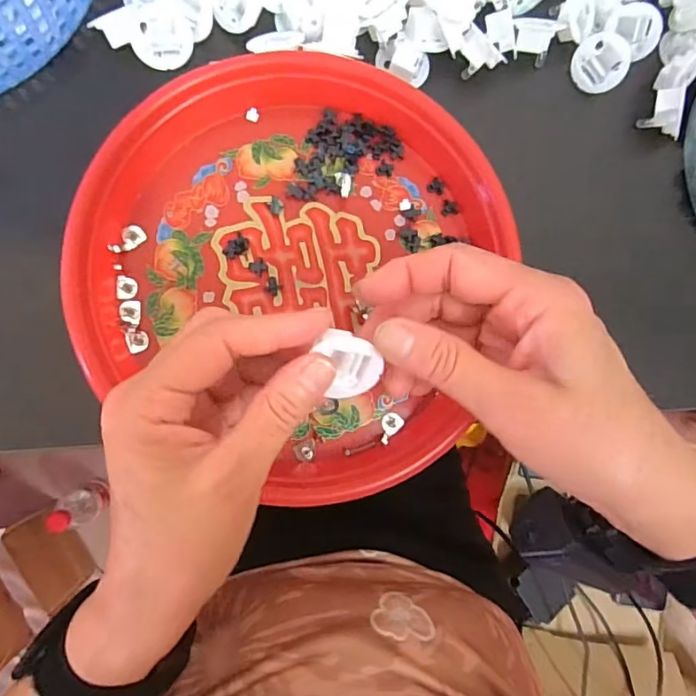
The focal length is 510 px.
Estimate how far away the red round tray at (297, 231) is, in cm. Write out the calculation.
Endpoints: (60, 260), (520, 260)
Physical size: about 25.9 cm
Apparent size = 520 - 60 = 460 px
Depth = focal length * physical size / apparent size = 510 * 25.9 / 460 = 28.7 cm
